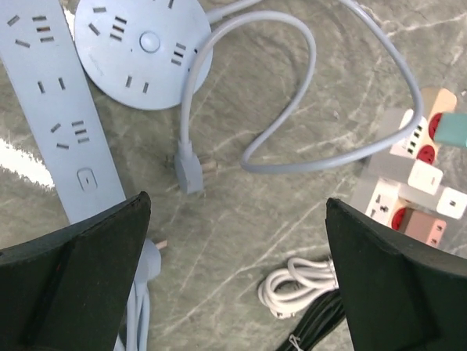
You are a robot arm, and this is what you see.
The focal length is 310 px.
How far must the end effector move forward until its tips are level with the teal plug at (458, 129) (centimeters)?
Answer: Around 20 centimeters
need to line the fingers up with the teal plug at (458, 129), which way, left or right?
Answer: Right
